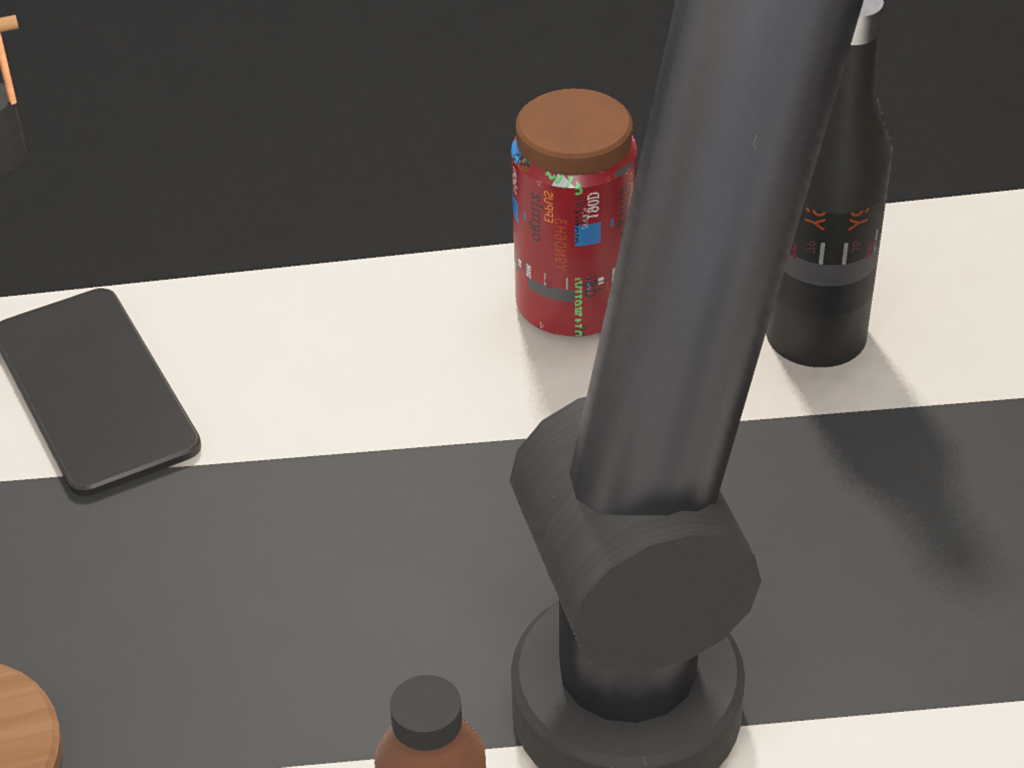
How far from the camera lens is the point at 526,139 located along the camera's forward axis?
3.628 feet

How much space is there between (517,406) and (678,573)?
312mm

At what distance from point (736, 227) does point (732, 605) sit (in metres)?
0.20

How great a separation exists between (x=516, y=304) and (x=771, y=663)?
300 millimetres

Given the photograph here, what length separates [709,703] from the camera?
94.7 cm

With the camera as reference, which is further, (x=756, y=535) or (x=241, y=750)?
(x=756, y=535)

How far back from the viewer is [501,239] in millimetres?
2576

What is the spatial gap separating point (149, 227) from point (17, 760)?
1.71 m

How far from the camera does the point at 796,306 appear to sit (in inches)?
44.89

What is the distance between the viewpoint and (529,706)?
0.95 m

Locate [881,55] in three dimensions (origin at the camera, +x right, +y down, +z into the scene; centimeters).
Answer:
(53.0, -47.1, 285.9)

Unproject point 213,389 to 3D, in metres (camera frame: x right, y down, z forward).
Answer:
(-0.174, 0.003, 1.163)

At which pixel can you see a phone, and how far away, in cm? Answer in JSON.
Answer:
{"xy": [96, 392], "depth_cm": 115.1}

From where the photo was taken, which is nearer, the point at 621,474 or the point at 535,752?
the point at 621,474

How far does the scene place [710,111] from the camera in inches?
28.31

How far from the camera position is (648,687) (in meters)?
0.92

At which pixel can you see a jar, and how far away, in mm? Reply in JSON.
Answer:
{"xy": [570, 207], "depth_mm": 1114}

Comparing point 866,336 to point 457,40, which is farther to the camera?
point 457,40

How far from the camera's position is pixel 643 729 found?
937mm
